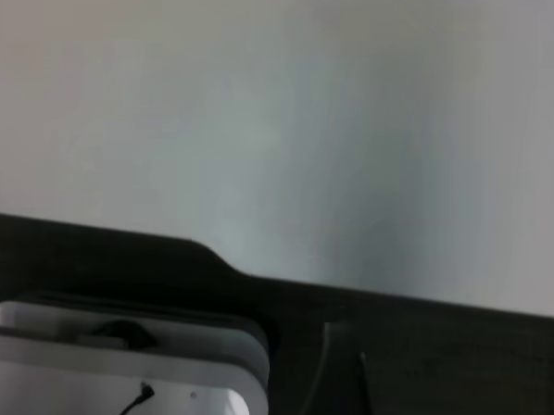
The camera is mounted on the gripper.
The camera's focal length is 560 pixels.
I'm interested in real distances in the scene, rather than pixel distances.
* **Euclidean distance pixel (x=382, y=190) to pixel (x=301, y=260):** 9.4 centimetres
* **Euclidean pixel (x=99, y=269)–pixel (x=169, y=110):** 85.4 centimetres
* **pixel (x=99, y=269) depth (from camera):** 125.8 centimetres
